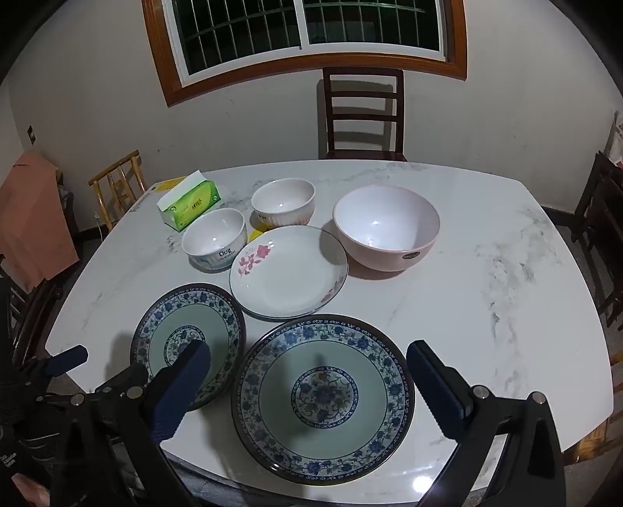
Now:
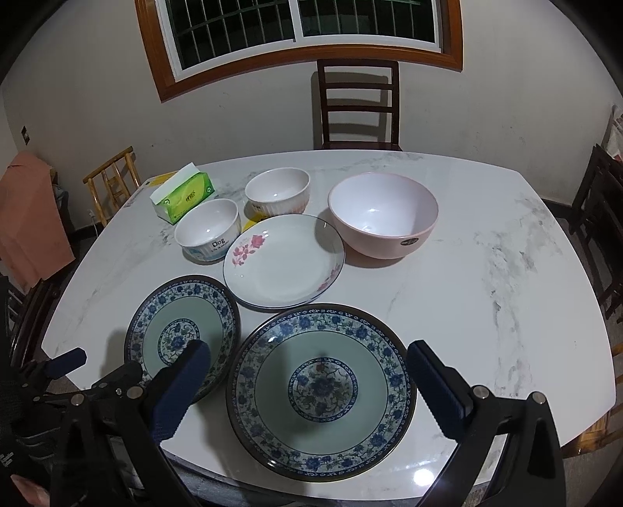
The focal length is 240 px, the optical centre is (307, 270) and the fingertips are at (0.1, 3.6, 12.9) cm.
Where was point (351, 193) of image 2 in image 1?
[355, 206]
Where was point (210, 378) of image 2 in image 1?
[215, 384]
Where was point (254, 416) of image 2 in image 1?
[258, 422]
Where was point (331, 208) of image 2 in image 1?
[335, 220]
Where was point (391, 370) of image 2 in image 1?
[391, 380]
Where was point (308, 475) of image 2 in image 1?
[309, 479]
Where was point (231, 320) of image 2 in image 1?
[237, 328]
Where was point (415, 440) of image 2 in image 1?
[414, 446]
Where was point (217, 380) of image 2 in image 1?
[222, 386]
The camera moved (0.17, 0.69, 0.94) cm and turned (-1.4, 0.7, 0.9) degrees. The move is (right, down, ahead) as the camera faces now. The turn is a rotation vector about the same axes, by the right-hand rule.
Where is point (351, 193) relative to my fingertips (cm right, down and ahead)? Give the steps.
In image 1: (355, 206)
Lens distortion: small
With the camera's turn undone = (355, 206) rotated by (1.4, -0.7, -0.9) degrees = (351, 199)
Shift in y = 199 − 193 = 6 px, too small to triangulate
Depth ≈ 33.8 cm
Right of the camera ≈ 6.5 cm
Down from the camera ≈ -11.3 cm
Offset = (right, down, depth) − fingertips = (6.5, -11.3, 33.8) − (0.1, 3.6, 12.9) = (6.4, -14.9, 20.9) cm
Between the fingers? no
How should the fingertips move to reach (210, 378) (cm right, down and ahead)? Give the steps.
In image 1: (215, 384)
Lens distortion: too large to triangulate
Depth ≈ 23.8 cm
Right of the camera ≈ -11.2 cm
Down from the camera ≈ 12.3 cm
Offset = (right, down, depth) − fingertips = (-11.2, 12.3, 23.8) − (0.1, 3.6, 12.9) = (-11.3, 8.7, 10.9) cm
Between the fingers? no
